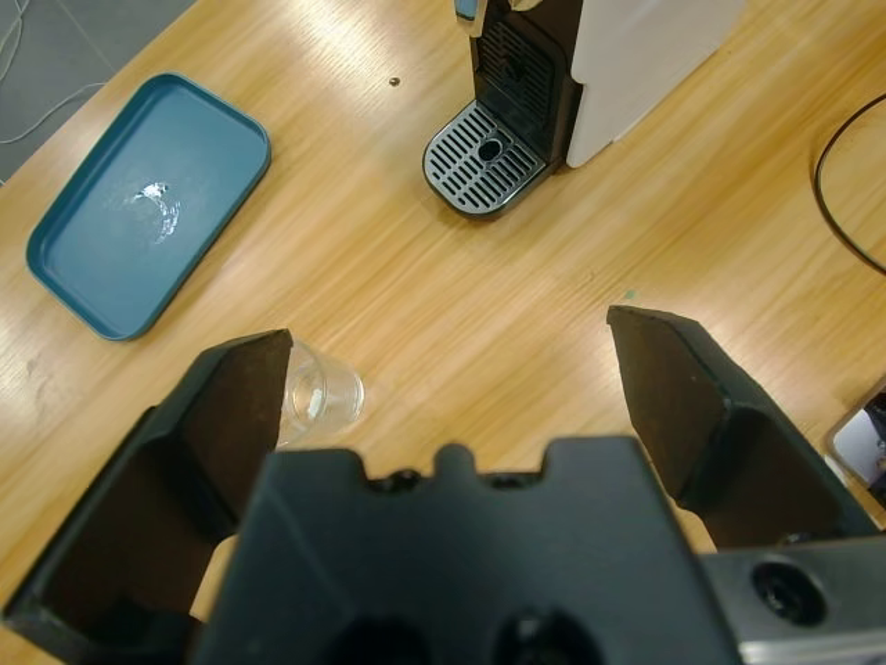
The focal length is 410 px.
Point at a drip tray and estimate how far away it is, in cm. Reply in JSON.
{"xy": [481, 166], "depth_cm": 32.4}
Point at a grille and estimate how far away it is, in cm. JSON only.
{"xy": [515, 65], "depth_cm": 26.0}
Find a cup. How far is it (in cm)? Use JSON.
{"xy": [324, 394], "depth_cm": 29.5}
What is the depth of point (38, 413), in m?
0.367
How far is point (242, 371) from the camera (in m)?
0.097
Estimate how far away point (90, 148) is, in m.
0.401
